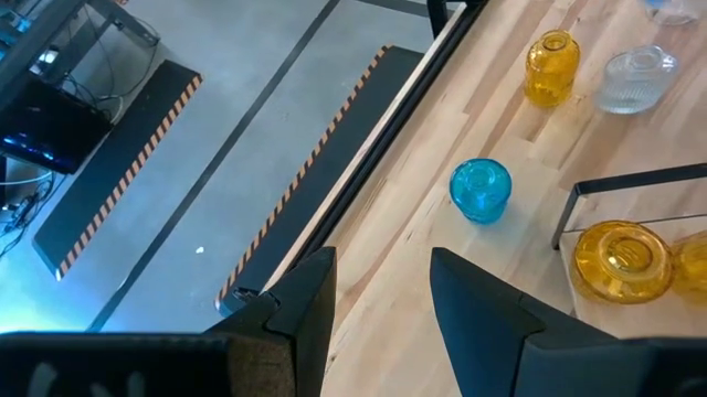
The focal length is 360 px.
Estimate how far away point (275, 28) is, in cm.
218.4
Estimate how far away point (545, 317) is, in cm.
6.4
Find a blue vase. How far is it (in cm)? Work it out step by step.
Pixel: (479, 182)
Edges: (450, 191), (510, 191)
Size in pixels = 510 - 450 = 60 px
Actual size ≈ 6.7 cm
Depth = focal length × actual size / size in pixels = 360 × 6.7 / 60 = 40.2 cm
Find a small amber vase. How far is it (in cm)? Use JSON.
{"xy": [554, 54], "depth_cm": 43.0}
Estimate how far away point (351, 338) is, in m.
0.488
